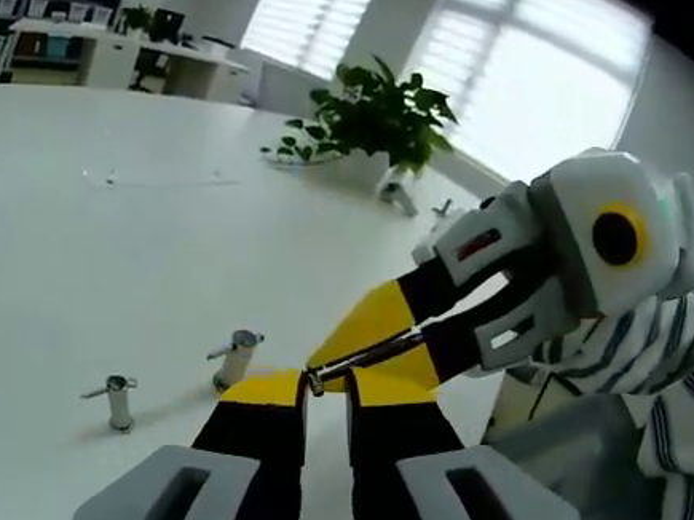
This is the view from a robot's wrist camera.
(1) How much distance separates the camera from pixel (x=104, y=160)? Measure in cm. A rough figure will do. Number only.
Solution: 44
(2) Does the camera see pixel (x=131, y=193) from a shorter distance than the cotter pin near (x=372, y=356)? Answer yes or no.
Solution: no
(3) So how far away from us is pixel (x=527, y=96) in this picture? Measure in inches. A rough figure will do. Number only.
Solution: 77
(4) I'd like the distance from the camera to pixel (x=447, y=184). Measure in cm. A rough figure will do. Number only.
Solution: 175
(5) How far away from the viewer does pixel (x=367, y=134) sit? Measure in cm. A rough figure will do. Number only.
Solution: 82
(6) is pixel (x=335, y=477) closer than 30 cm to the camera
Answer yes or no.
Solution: yes
